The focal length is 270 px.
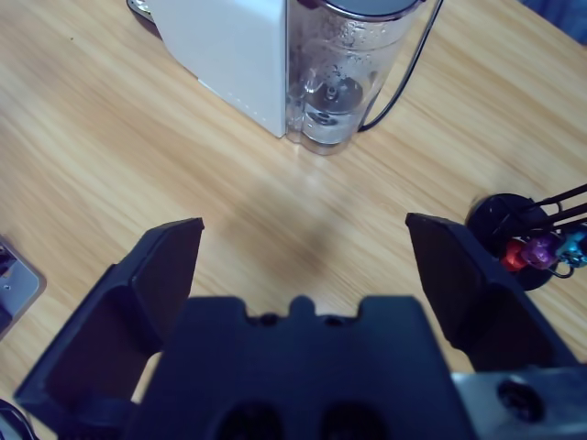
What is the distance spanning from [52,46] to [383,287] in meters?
0.499

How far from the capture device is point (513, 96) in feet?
1.165

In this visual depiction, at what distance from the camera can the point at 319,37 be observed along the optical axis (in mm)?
175

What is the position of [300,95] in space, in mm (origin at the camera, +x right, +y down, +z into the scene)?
(-1, -122, 243)

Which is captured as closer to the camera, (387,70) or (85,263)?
(387,70)

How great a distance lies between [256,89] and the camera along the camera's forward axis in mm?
259

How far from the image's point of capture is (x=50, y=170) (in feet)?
0.962

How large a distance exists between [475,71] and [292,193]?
301 millimetres

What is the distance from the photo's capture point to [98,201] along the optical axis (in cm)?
29.0

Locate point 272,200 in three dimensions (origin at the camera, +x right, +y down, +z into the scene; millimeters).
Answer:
(-32, -36, 304)

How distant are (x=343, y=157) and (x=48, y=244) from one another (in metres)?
0.331

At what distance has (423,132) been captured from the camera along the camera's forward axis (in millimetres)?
334

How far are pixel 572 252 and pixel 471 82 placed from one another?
0.845 feet

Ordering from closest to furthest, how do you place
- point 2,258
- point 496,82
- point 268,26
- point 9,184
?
point 268,26, point 2,258, point 9,184, point 496,82

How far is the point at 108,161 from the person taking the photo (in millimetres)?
300

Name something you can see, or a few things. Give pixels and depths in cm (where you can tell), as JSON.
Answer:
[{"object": "white coffee machine", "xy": [229, 51], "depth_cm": 23.7}, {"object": "black wire stand", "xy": [523, 234]}]

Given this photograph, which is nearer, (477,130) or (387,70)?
(387,70)

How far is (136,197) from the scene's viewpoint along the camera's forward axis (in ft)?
0.964
